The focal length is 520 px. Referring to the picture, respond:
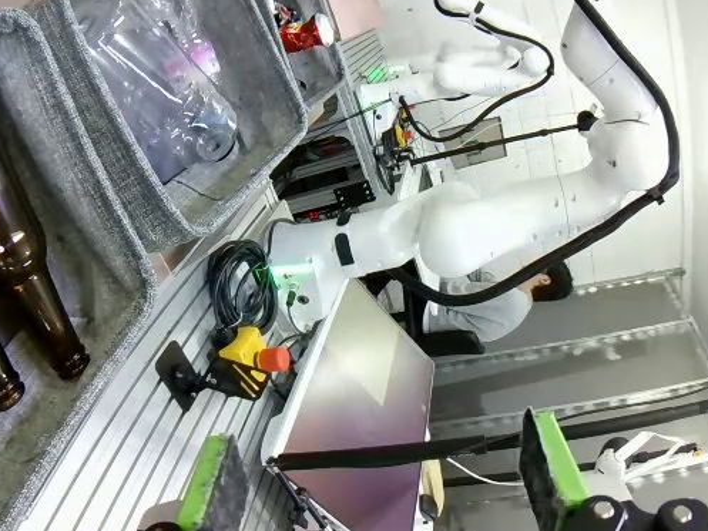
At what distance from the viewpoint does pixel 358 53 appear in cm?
225.5

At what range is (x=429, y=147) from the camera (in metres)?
2.711

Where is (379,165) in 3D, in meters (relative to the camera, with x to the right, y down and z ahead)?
(0.109, -0.431, 2.201)

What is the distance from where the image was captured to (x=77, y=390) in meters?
0.263

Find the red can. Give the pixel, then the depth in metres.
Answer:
(301, 30), 0.665 metres

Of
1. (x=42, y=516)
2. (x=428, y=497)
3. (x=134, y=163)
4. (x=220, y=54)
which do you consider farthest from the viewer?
(x=428, y=497)

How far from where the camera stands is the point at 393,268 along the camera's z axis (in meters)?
0.959

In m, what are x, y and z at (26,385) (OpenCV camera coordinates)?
(-0.212, 0.073, 0.280)

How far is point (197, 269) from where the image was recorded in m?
0.751

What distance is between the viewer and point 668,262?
3.604 m

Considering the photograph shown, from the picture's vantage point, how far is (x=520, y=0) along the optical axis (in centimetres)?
292.1

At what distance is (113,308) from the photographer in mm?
332

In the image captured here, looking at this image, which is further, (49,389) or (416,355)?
(416,355)

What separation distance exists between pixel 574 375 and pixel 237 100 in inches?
136.56

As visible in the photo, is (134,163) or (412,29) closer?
(134,163)

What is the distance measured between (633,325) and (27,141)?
13.257 ft

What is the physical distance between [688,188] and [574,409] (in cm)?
176.9

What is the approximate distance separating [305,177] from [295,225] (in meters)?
1.578
